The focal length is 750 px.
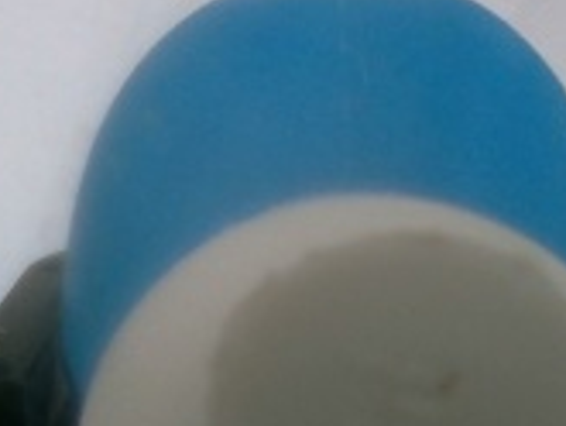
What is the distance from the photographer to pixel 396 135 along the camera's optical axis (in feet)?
0.23

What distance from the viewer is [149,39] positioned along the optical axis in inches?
14.98

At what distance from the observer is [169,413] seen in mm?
59

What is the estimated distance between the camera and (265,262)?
0.196ft

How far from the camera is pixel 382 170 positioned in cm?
6.6

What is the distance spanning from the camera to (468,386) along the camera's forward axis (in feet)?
0.19

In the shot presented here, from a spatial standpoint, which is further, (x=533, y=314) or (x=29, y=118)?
(x=29, y=118)

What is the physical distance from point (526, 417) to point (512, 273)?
1.2cm

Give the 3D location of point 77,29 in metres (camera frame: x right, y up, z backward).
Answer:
(-0.106, 0.094, -0.386)

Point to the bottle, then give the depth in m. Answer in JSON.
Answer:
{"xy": [351, 173], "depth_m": 0.066}

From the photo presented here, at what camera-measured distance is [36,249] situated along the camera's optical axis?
0.39 m

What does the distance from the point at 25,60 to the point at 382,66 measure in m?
0.35

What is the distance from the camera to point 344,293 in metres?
0.06

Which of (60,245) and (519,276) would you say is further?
(60,245)

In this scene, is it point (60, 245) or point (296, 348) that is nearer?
point (296, 348)

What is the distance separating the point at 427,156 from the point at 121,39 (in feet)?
1.11

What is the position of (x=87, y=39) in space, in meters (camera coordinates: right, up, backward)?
(-0.101, 0.088, -0.385)
